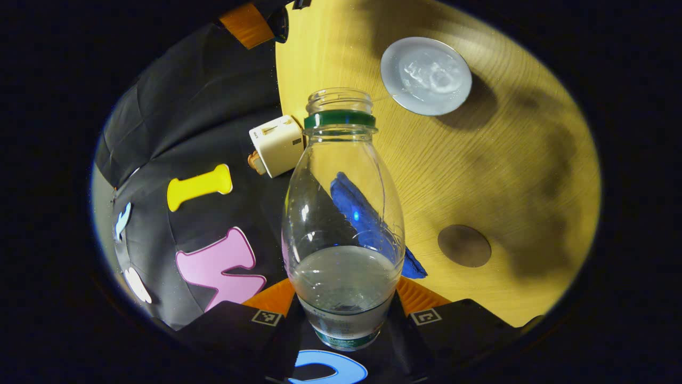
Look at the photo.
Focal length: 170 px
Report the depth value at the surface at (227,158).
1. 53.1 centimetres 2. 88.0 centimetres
1
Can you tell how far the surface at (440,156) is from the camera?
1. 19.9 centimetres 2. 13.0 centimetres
2
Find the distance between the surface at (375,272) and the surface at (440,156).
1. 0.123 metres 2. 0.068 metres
1
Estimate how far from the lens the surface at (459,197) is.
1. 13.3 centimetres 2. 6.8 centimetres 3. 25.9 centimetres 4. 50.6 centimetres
1
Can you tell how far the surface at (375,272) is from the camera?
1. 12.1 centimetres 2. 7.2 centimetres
2
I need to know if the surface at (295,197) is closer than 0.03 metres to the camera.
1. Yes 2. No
2
